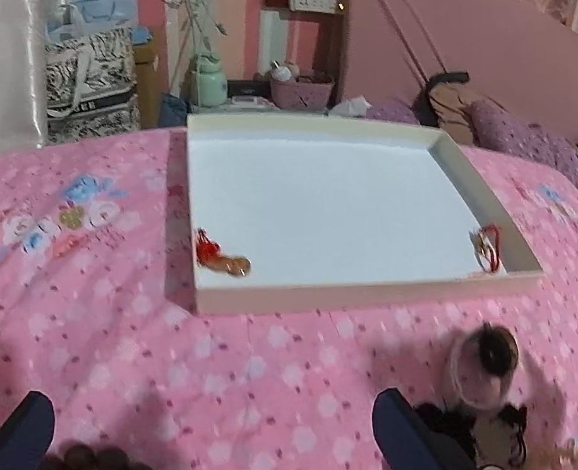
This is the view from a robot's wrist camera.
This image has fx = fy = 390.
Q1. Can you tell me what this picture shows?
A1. A shallow, white-bottomed tray with a few small items in its corners sits on a pink patterned cloth, with more belongings scattered around and behind it.

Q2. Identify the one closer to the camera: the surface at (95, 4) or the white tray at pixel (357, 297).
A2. The white tray at pixel (357, 297) is in front.

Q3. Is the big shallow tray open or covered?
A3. It is open at the top.

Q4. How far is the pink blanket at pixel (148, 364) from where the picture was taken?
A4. Estimated at 9.3 in.

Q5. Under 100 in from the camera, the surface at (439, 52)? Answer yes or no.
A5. Yes.

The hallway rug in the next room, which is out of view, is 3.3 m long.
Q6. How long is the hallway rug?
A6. 3.3 m

